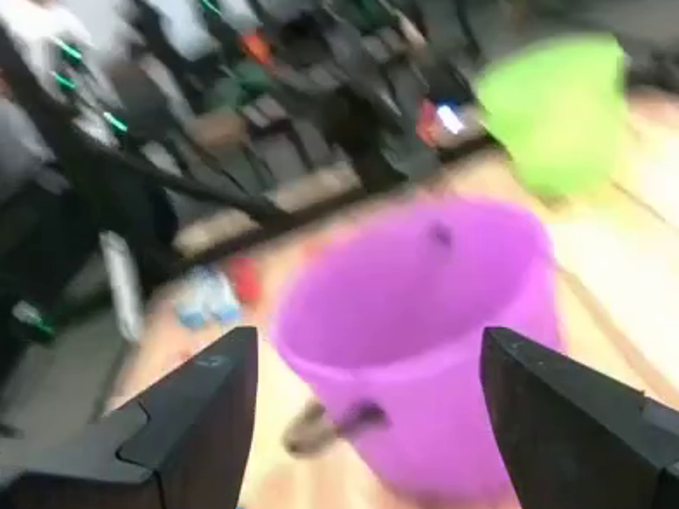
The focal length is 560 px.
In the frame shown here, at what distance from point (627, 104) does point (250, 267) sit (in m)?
0.507

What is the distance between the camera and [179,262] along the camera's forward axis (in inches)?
32.82

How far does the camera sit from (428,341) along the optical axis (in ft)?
1.458

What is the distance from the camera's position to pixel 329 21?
0.540 m

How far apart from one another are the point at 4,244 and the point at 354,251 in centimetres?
63.3

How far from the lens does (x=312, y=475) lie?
15.94 inches

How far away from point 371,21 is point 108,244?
0.472 metres

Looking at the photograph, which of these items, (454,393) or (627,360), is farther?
(627,360)

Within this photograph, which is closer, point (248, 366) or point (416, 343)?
point (248, 366)

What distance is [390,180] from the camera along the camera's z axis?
767 mm

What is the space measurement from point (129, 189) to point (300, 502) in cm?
55.6

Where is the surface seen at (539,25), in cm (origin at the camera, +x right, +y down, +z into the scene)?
(135.5, -155.7, 383.6)

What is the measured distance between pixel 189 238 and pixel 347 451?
56.8cm

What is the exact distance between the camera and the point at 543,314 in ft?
0.923

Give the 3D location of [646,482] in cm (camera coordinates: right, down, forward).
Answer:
(3.4, 2.5, 6.3)

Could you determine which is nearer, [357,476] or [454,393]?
[454,393]

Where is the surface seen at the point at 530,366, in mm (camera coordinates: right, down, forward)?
(30, 17, 88)

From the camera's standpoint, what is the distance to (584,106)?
1.782ft

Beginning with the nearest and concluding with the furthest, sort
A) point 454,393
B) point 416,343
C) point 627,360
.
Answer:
point 454,393, point 627,360, point 416,343

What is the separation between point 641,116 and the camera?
0.635 meters

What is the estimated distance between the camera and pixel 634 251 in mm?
458

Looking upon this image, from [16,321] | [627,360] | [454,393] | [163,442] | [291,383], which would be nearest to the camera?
[163,442]

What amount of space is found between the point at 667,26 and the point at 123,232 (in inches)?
125.08
